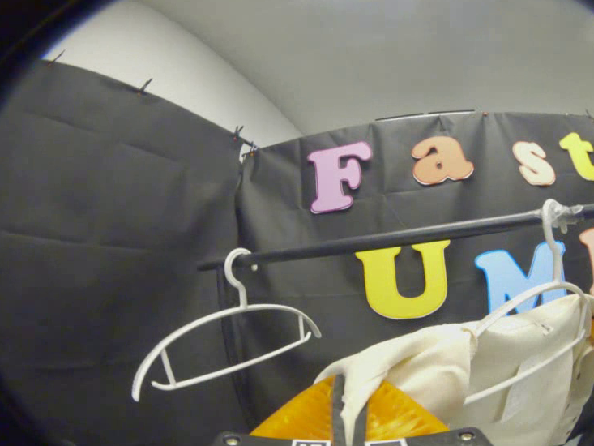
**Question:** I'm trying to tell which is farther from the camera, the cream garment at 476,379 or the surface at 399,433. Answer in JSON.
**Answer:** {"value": "cream garment at 476,379"}

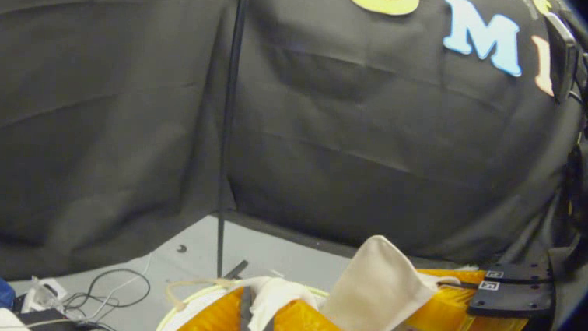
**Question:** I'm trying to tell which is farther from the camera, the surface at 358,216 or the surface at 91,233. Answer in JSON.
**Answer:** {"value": "surface at 358,216"}

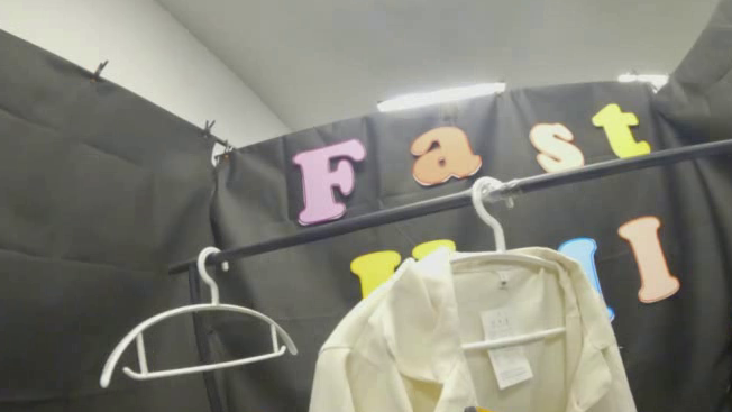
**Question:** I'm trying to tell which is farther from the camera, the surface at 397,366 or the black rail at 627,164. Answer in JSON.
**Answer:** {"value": "black rail at 627,164"}

